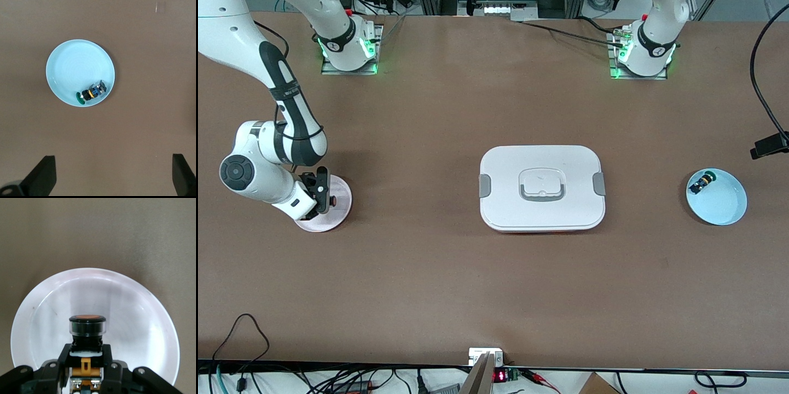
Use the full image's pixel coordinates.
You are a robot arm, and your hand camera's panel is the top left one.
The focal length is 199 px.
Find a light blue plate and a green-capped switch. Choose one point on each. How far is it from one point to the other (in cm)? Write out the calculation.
Light blue plate: pixel (65, 68), depth ~ 54.3 cm
Green-capped switch: pixel (91, 93), depth ~ 52.4 cm
Gap across the image ~ 10.1 cm
Depth gap = 54.3 - 52.4 = 1.9 cm
Total distance = sqrt(gap across the image**2 + depth gap**2) = sqrt(10.1**2 + 1.9**2) = 10.3 cm
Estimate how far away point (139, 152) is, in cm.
60.8
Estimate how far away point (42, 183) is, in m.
0.125
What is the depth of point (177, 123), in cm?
58.2
